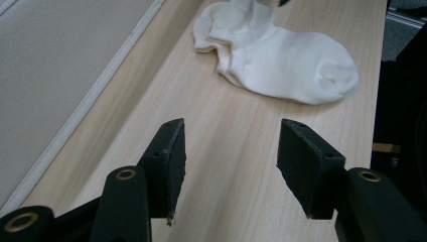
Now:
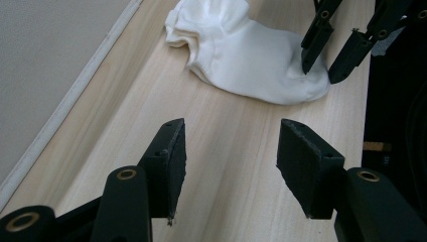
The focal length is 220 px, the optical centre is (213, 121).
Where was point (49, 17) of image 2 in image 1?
[86, 12]
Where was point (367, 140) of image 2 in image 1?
[376, 141]
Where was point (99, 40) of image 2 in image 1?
[124, 36]
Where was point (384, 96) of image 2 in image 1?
[393, 99]
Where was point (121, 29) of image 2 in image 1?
[144, 27]
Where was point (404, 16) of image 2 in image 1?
moved
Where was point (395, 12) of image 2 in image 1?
moved
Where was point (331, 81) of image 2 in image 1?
moved
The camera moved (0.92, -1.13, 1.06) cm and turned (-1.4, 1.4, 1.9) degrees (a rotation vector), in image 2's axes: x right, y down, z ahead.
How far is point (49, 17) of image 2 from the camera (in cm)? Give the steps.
Same point in image 1: (86, 12)
Lens distortion: small
Without the rotation = (86, 12) rotated by (1.4, -1.4, -1.9) degrees = (73, 8)
Parallax in x = 73 - 49 = 24 px
Pixels from centre = 73 - 213 = -140 px
Depth = (focal length * move right - pixels from centre * move ahead) / parallax = (220 * 0.92 - (-140) * 1.06) / 24 = (202.4 - (-148.4)) / 24 = 350.8 / 24 = 14.6 cm
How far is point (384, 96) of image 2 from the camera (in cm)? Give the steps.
Same point in image 1: (393, 99)
Lens distortion: small
Without the rotation = (393, 99) rotated by (1.4, -1.4, -1.9) degrees = (384, 88)
Parallax in y = 88 - 96 = -8 px, too small to triangulate
Estimated depth ~ 30.1 cm
